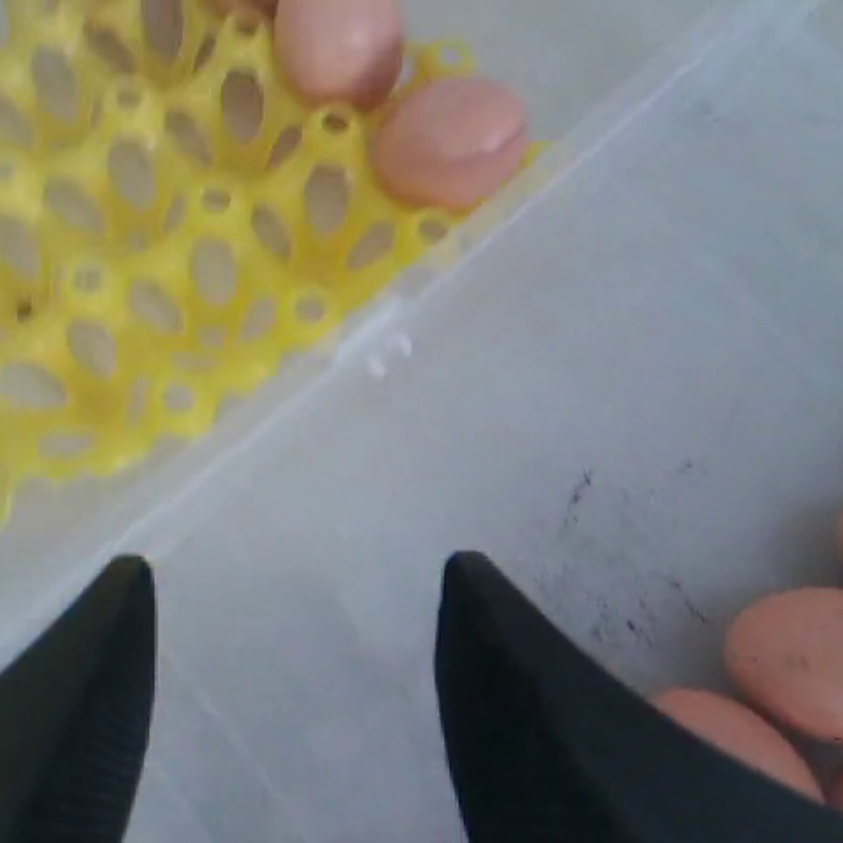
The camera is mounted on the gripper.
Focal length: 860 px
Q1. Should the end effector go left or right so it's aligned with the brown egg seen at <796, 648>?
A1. right

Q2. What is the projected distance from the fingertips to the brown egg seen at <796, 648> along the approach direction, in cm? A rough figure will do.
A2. 10

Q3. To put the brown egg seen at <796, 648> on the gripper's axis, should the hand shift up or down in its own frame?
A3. down

